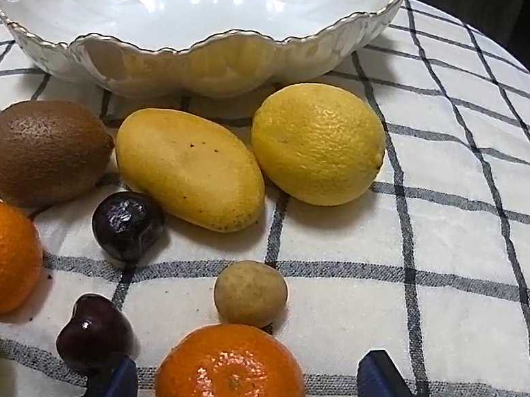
Which side edge of the image does the kiwi located at column 47, row 150 manage to be nearer to than the lemon located at column 317, row 141, left or right?
a. right
b. left
=> b. left
If a gripper meant to grasp the rightmost of the mango located at column 177, row 157 or the lemon located at column 317, row 141 in the image slipped onto the other one, which did it end up grasping?
a. the mango
b. the lemon
=> a. the mango
Would the kiwi located at column 47, row 150 be right of centre in a horizontally flipped copy of this image?
a. yes
b. no
=> a. yes
Turned upside down by a half turn, would the image show the mango located at column 177, row 157 in its left half?
a. no
b. yes
=> a. no
